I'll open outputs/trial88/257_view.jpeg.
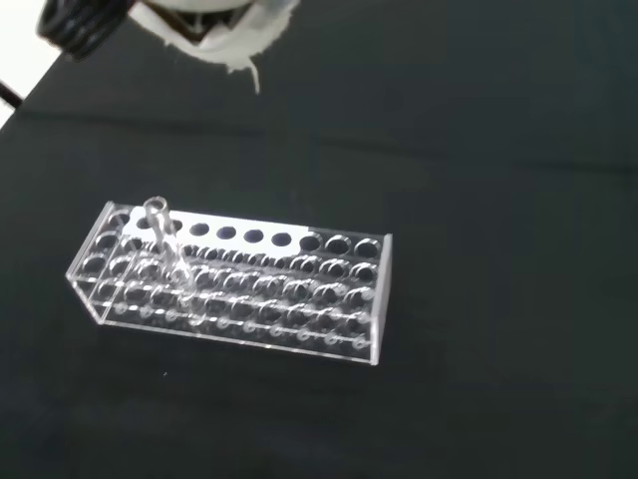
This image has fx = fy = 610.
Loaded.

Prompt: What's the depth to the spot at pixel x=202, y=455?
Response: 46.1 cm.

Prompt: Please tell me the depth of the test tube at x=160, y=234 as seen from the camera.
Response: 44.0 cm.

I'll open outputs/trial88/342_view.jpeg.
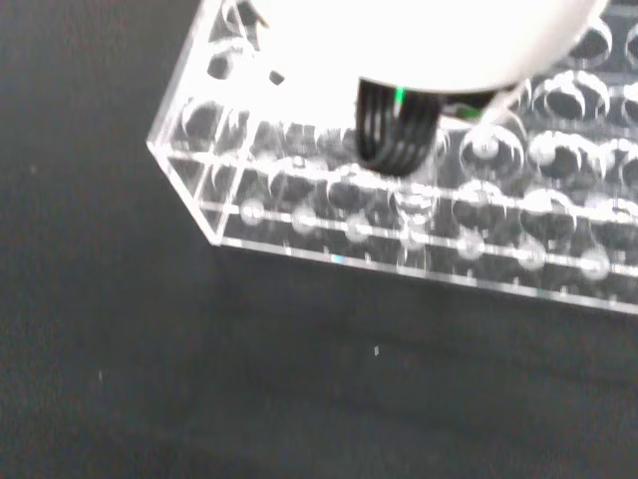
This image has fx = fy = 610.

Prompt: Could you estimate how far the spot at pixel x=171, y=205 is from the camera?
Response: 28.2 cm.

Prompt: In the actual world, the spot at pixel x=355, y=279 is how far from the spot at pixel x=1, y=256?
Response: 16.1 cm.

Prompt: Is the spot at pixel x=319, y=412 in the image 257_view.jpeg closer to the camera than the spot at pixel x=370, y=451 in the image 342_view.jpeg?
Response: No.

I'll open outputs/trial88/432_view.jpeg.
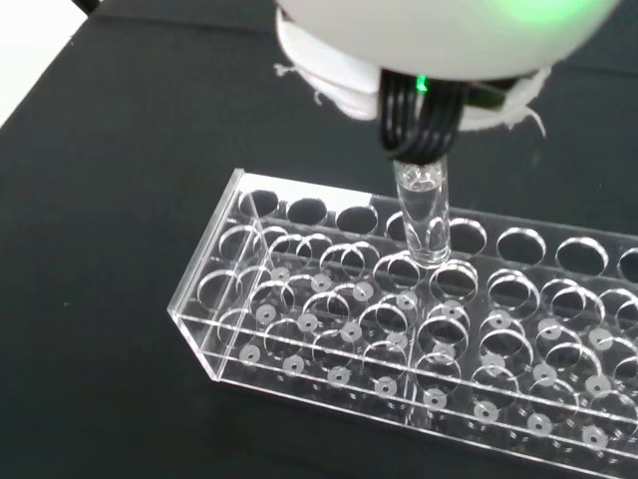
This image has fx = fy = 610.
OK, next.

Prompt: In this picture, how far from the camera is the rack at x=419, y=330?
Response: 31.7 cm.

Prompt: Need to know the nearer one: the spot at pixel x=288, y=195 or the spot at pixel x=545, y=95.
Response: The spot at pixel x=288, y=195.

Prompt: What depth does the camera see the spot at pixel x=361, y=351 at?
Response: 31.3 cm.

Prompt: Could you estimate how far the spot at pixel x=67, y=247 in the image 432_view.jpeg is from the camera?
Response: 37.5 cm.

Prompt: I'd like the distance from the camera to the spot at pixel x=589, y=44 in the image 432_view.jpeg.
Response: 44.1 cm.

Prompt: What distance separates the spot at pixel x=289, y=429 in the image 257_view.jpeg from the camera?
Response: 47.1 cm.

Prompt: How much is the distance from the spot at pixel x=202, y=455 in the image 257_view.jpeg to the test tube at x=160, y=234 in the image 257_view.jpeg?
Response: 17.0 cm.

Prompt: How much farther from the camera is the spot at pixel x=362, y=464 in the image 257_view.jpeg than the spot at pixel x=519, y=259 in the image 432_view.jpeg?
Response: 11.4 cm.

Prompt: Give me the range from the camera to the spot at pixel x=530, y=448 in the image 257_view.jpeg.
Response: 45.5 cm.

